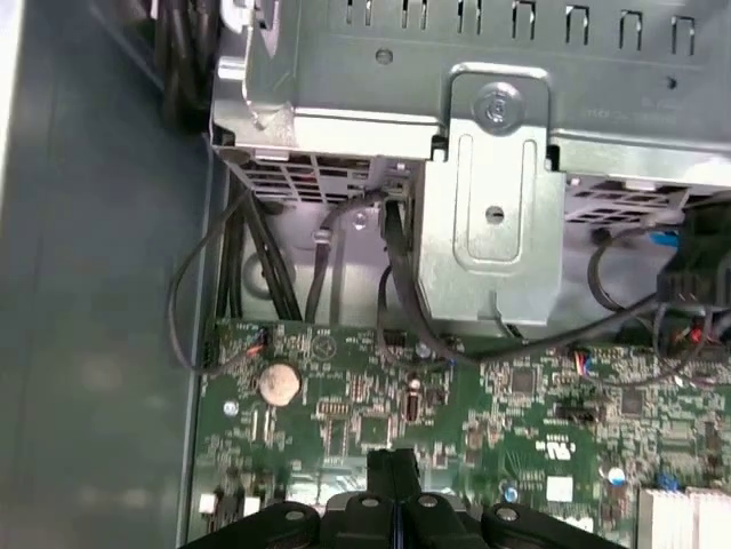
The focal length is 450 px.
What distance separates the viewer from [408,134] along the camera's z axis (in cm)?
15.4

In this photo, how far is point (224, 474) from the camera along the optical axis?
0.740ft

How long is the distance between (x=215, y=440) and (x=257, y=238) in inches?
4.14

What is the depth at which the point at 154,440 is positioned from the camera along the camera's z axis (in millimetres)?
184

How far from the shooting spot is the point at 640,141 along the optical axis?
6.11 inches

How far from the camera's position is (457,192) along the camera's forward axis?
0.152 metres

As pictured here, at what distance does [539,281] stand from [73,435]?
0.495 feet

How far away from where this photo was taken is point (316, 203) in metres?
0.239

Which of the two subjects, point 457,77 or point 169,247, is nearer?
point 457,77

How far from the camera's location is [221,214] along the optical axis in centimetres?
23.0

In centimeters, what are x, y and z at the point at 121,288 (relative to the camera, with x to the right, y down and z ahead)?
(-8.1, 0.3, 15.0)

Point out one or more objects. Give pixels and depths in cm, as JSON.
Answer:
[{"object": "green circuit board", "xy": [513, 402], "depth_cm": 23.2}, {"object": "grey metal drive cage", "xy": [491, 230], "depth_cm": 15.2}, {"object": "round silver coin battery", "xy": [280, 383], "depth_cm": 22.3}]

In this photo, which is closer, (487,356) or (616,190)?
(616,190)

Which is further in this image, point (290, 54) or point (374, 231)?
point (374, 231)

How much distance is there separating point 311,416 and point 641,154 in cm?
18.2

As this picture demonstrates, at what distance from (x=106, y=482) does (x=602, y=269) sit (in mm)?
251

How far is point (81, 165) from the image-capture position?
0.408 feet

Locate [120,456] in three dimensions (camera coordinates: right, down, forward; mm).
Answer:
(-85, 62, 157)
